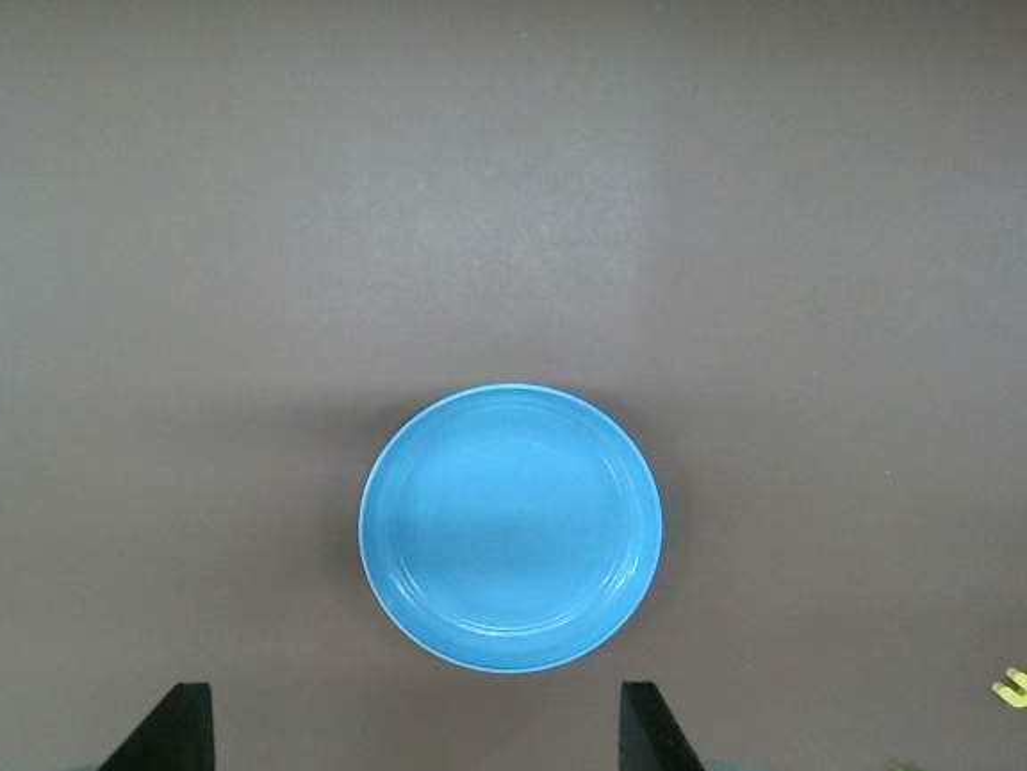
The blue plate: how wide (cm)? Digits only.
19.7
How much distance separates the camera from the blue plate (cm)? Digits only.
47.0
